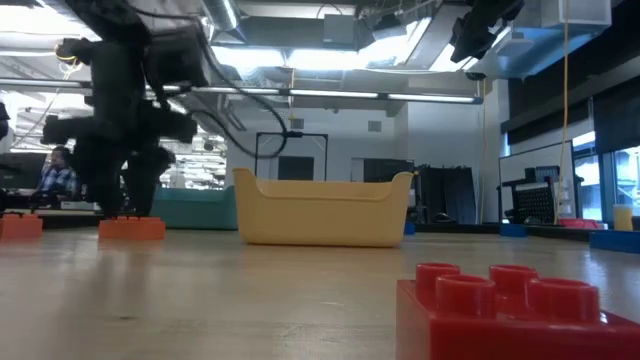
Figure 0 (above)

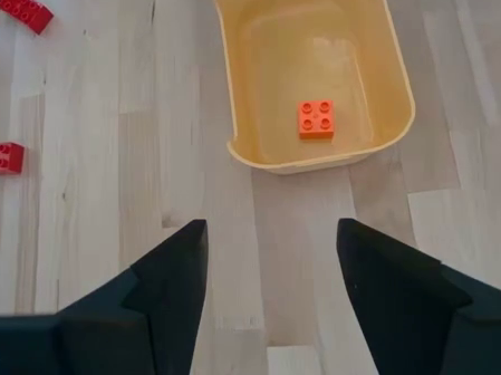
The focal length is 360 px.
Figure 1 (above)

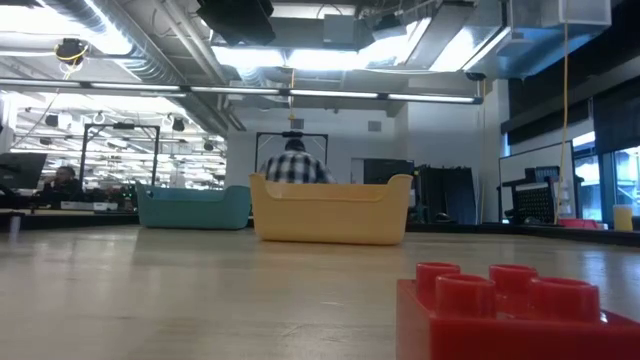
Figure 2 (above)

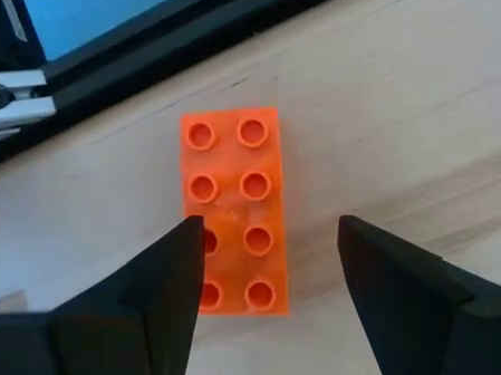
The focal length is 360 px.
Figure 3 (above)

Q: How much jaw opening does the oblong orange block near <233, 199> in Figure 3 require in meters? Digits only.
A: 0.030
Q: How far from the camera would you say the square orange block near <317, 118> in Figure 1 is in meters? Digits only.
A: 0.341
